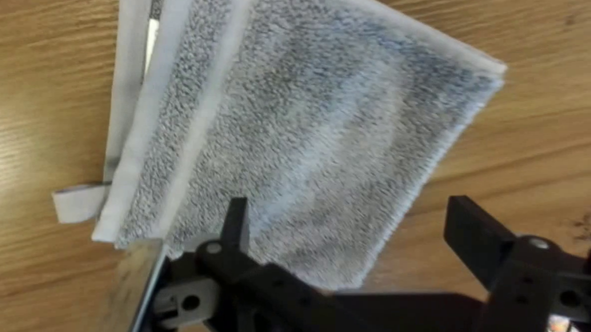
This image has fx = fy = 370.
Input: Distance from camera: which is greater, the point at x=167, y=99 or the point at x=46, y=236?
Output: The point at x=46, y=236 is farther.
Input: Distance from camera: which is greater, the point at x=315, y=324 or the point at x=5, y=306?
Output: The point at x=5, y=306 is farther.
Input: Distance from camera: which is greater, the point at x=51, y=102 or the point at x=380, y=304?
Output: The point at x=51, y=102 is farther.
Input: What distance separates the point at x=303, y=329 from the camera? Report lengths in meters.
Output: 0.077 m.
